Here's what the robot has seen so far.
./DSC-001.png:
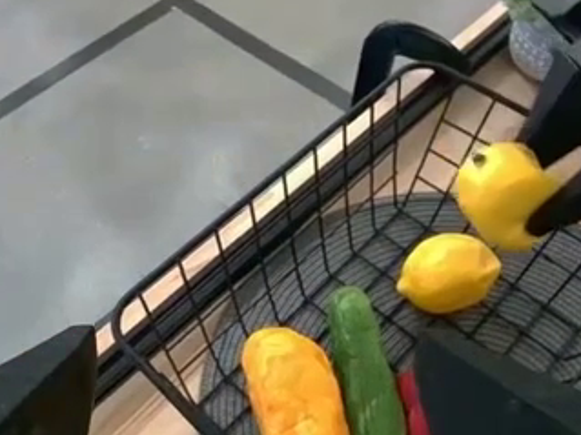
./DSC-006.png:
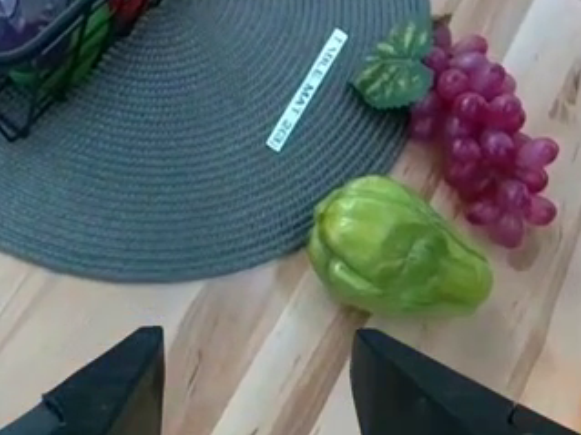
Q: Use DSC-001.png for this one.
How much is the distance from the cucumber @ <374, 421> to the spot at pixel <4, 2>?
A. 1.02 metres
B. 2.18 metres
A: B.
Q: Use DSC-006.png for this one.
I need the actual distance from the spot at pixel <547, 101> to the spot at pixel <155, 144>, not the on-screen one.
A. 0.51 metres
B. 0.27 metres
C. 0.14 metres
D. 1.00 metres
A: B.
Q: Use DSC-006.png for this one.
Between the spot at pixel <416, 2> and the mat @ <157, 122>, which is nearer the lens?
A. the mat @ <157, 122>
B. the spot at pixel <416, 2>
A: A.
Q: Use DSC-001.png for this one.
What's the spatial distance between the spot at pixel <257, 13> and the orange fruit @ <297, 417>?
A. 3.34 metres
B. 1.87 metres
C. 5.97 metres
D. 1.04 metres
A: B.
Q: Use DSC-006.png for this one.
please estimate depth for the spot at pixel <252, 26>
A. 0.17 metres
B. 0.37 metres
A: B.
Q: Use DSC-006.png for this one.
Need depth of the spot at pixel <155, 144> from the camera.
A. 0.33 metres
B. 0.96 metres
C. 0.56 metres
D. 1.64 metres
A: A.
